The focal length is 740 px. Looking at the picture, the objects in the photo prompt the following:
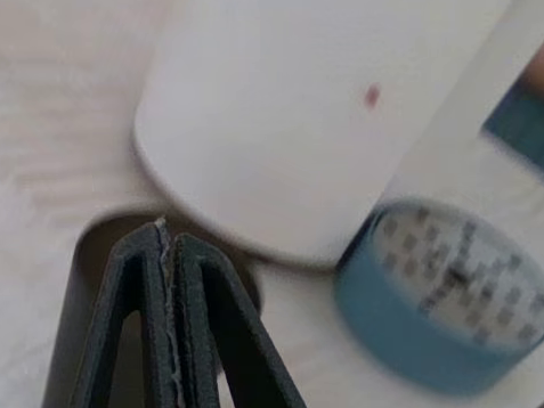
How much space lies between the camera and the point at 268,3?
1.392 ft

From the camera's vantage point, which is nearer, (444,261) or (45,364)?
(45,364)

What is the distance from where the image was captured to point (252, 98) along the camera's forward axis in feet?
1.472

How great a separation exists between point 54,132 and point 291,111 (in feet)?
0.662

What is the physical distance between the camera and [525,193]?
2.368 feet

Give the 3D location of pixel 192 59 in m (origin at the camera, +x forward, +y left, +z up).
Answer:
(0.472, 0.050, 0.089)

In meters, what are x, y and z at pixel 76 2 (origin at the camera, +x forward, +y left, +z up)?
(0.717, 0.188, 0.196)

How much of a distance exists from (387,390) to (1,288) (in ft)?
0.791

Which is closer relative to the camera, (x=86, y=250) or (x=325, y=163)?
(x=86, y=250)

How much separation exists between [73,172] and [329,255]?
7.32 inches

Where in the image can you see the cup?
(72,342)

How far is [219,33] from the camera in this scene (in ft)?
1.474

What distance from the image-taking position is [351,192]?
1.554ft

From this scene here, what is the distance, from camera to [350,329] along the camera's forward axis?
0.489m

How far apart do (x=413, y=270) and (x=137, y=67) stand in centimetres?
31.7

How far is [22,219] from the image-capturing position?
0.467 m

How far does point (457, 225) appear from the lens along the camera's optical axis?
539 millimetres

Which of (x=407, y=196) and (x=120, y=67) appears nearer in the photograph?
(x=407, y=196)
